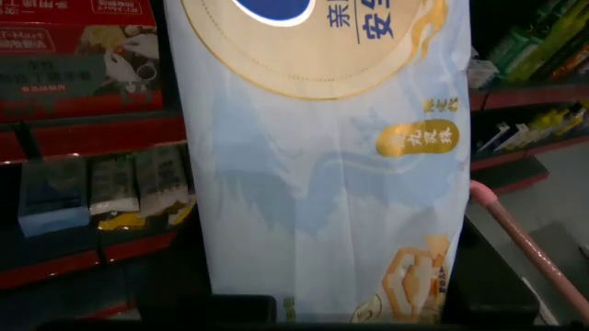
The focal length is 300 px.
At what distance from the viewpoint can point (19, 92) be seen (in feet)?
0.951

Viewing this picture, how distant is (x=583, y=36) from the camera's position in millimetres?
738

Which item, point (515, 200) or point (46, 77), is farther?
point (515, 200)

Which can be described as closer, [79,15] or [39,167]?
[79,15]

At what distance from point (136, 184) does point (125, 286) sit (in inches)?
17.77

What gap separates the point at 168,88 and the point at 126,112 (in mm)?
65

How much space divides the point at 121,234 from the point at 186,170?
198mm

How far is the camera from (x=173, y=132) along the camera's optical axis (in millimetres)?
381

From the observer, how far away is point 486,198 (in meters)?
0.532

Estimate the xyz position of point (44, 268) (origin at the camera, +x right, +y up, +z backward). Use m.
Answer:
(-0.506, -0.207, -0.611)

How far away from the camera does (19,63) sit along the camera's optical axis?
0.269 metres

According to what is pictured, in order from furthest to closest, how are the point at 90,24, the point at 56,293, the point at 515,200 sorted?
the point at 515,200
the point at 56,293
the point at 90,24

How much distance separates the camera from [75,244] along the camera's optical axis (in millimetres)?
632

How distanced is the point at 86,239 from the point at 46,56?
0.499 metres

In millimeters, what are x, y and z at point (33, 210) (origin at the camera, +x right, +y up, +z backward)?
(-523, -88, -603)

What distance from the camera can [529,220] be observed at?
1641 millimetres

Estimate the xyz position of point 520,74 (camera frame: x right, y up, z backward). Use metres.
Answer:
(0.588, 0.240, -0.764)

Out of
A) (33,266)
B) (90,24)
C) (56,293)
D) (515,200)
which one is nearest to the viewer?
(90,24)

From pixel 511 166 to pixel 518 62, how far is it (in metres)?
1.170

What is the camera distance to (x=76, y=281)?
0.927 m

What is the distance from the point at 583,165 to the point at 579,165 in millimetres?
34

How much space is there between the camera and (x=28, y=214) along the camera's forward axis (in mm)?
596

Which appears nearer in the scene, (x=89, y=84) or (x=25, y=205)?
(x=89, y=84)
